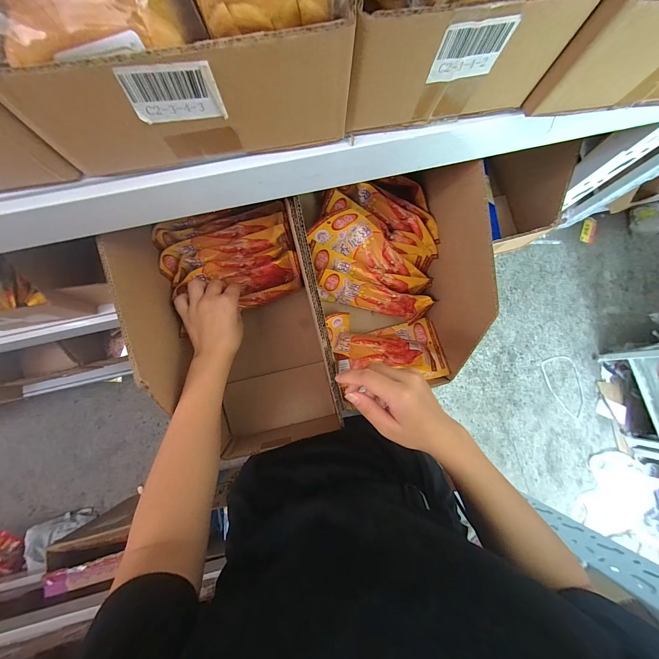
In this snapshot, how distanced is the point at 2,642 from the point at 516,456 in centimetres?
169.7

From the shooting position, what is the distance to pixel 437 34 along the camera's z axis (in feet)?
0.573

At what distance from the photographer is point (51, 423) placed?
118.4 centimetres

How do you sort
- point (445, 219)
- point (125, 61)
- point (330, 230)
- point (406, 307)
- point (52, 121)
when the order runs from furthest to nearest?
point (406, 307) > point (330, 230) > point (445, 219) > point (52, 121) > point (125, 61)

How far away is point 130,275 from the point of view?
1.073 ft

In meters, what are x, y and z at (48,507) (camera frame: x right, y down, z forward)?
(-1.088, 0.690, 1.141)

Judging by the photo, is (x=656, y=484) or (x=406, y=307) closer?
(x=406, y=307)

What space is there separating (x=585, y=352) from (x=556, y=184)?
126.3 cm

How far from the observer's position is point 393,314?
53.5cm

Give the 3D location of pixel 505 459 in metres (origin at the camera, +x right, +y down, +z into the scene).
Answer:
(0.752, 0.553, 1.258)

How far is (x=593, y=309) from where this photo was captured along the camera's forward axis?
55.10 inches

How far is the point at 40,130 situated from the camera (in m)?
0.179

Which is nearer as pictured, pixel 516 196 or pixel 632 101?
pixel 632 101

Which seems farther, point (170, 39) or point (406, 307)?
point (406, 307)

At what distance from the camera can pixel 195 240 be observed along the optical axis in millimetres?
423

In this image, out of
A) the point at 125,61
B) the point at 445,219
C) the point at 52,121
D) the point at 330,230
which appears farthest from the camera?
the point at 330,230

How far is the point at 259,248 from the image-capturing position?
0.452 m

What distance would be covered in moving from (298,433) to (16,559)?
4.348ft

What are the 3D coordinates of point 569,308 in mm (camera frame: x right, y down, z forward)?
(1134, -99, 1390)

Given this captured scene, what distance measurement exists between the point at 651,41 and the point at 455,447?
336mm

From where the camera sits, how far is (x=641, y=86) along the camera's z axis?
23.3cm

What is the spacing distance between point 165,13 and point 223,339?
0.952 feet

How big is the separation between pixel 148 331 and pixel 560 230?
5.776 feet
